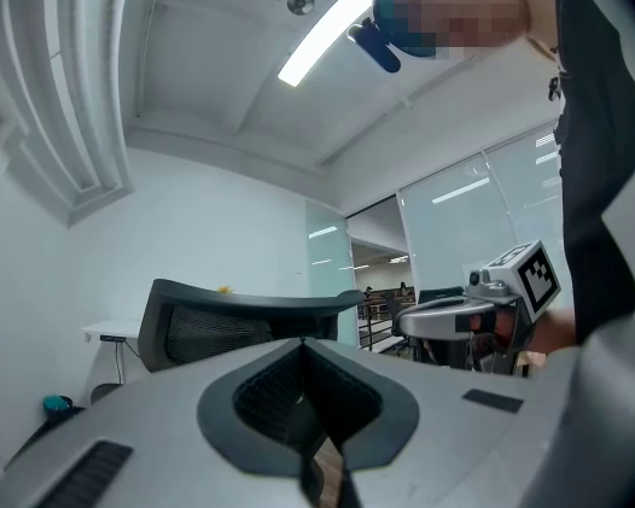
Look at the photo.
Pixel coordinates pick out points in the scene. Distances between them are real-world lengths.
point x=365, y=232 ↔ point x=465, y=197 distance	78.1 in.
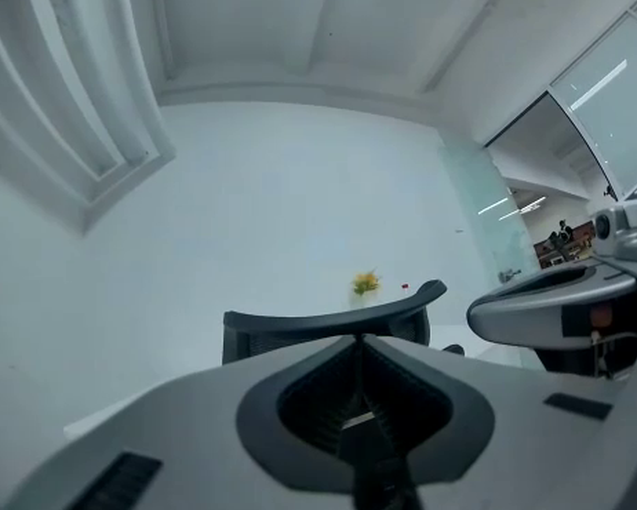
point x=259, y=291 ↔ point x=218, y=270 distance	8.6 in.
